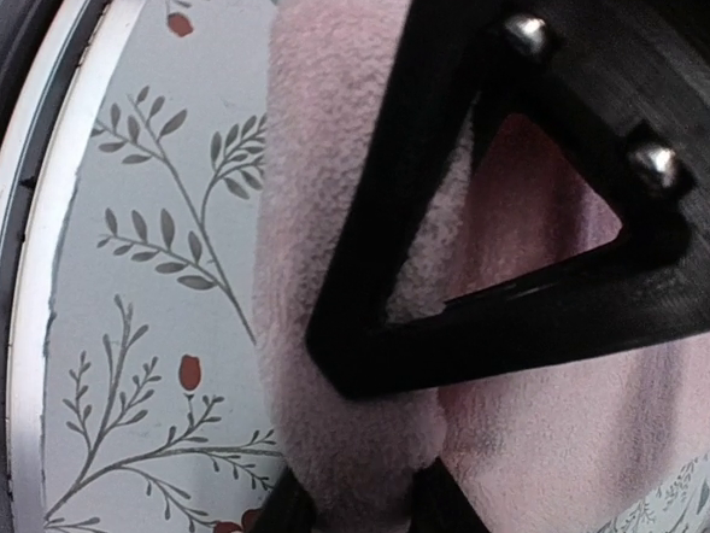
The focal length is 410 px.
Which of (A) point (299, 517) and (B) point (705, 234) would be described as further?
(A) point (299, 517)

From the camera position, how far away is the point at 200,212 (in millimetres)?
90

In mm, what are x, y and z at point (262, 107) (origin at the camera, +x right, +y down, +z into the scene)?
(-23, -39, 94)

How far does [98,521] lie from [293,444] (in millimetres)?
64

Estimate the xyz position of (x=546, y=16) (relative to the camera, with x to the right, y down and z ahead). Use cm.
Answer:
(2.0, -2.7, 3.5)

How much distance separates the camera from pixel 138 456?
8.4 cm

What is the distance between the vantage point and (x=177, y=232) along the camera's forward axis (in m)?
0.088

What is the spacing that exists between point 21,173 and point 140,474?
0.084 metres

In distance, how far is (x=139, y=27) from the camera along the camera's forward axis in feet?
0.274

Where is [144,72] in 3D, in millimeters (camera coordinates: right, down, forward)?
(-52, -47, 85)

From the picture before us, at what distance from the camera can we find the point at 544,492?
0.109m

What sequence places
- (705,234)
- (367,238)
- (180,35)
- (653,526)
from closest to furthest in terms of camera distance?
(705,234), (367,238), (180,35), (653,526)

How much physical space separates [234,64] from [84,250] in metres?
0.058

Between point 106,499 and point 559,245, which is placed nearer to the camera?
point 106,499

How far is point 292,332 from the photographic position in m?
0.076

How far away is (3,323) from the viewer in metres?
0.078

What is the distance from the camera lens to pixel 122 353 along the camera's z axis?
8.4cm

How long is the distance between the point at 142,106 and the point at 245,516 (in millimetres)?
107

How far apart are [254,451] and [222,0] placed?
117 mm

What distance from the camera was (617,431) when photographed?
115mm

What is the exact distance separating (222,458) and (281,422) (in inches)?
1.10

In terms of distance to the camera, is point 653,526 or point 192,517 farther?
point 653,526

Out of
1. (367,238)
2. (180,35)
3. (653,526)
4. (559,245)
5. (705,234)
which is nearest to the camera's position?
(705,234)
